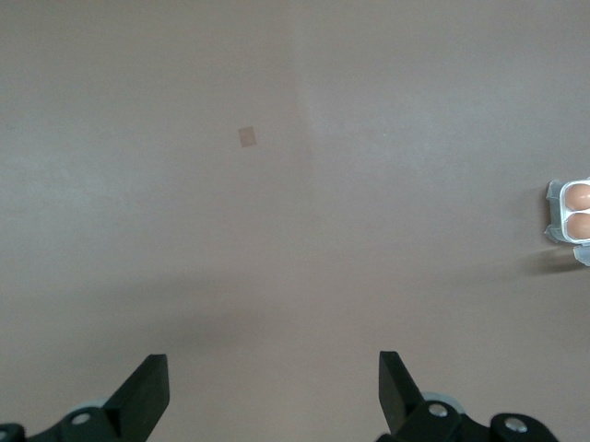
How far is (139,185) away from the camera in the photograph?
56.6cm

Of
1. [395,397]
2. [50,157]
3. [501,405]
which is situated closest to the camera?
[395,397]

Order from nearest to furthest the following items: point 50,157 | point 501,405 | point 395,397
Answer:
point 395,397 < point 50,157 < point 501,405

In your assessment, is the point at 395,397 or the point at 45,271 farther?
the point at 45,271

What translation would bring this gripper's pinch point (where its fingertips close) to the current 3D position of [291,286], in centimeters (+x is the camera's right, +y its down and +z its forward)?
(0.0, 3.9, 41.9)

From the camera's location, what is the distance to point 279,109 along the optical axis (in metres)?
0.562

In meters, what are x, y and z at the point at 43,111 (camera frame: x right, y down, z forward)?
(-0.398, -0.177, 0.554)

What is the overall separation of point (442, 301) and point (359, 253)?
0.160 m

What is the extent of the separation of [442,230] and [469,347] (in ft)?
0.670

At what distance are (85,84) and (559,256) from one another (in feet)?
2.674

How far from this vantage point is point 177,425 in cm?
59.5

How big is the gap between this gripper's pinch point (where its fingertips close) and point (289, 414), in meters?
0.504

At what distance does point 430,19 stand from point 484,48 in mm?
98

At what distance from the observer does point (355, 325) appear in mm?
590

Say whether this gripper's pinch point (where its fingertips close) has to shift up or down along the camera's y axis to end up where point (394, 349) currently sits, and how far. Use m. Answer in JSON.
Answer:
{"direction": "down", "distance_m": 0.146}

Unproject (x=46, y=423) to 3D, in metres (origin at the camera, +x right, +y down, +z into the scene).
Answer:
(-0.417, 0.329, 0.589)

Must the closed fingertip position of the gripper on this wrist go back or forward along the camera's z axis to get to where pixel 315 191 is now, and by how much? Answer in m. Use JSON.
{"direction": "forward", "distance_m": 0.409}

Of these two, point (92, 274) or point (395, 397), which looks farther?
point (92, 274)

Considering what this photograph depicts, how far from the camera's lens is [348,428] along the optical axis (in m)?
0.601

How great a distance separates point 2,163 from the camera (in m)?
0.558

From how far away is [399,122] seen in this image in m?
0.568

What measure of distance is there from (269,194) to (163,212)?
0.172 metres

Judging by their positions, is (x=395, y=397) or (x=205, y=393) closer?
(x=395, y=397)

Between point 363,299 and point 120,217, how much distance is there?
0.415 meters

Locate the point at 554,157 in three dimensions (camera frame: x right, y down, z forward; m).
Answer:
(0.419, -0.111, 0.577)

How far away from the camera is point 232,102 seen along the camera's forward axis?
560 millimetres

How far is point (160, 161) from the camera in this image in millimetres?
564
